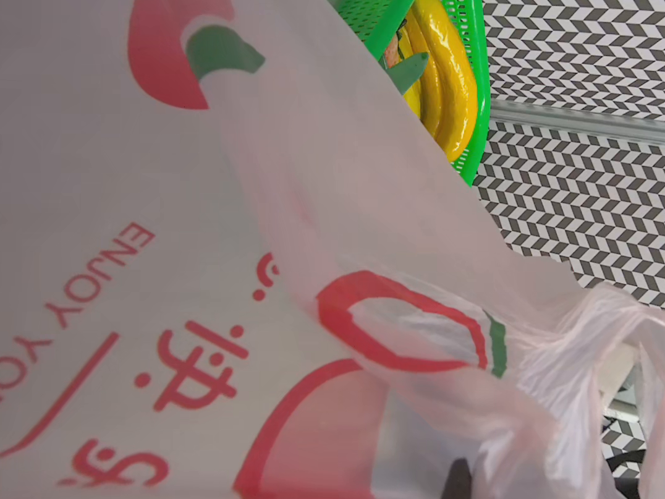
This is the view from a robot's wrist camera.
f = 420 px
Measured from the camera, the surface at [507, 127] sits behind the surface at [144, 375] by 73.3 centimeters.
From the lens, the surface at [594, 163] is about 77.0 centimeters away.
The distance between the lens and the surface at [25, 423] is 14.2 centimeters.
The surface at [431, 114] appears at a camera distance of 46.0 centimeters.
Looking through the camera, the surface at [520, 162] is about 85.8 centimeters away.
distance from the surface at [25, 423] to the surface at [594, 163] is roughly 91.5 centimeters
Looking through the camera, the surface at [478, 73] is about 44.9 centimeters away.
